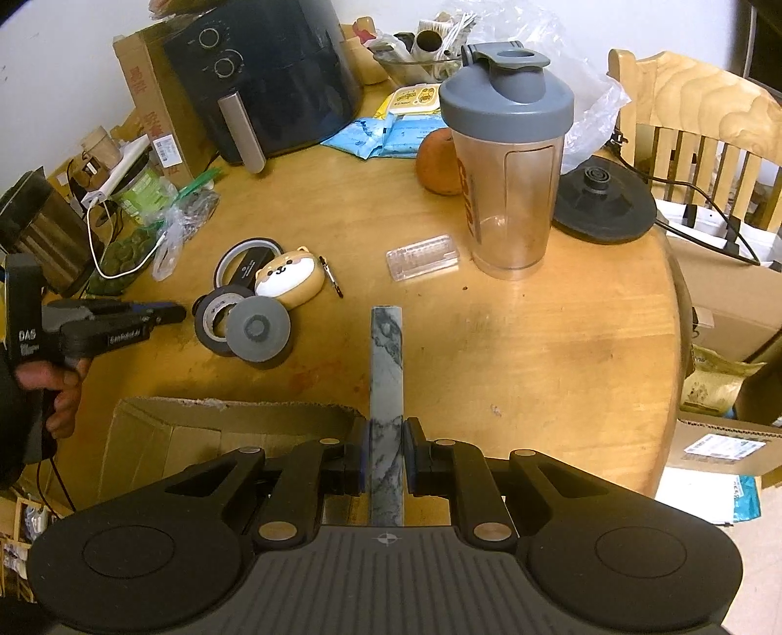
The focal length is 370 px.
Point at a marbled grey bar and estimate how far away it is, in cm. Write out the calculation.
Pixel: (386, 391)
Endpoints: (370, 416), (402, 416)
Span in the image = 402 - 370 = 32 px
Real span ≈ 1.1 cm
Depth = focal length × real span / span in the image = 370 × 1.1 / 32 = 12.7 cm
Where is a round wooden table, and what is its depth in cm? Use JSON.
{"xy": [562, 352], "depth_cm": 27.4}
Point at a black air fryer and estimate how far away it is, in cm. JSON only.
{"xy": [263, 77], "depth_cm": 40.2}
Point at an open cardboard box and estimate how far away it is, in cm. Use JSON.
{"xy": [205, 430], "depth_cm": 30.7}
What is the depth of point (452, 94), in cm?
19.0
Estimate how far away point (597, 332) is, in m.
0.274
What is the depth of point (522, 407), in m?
0.262
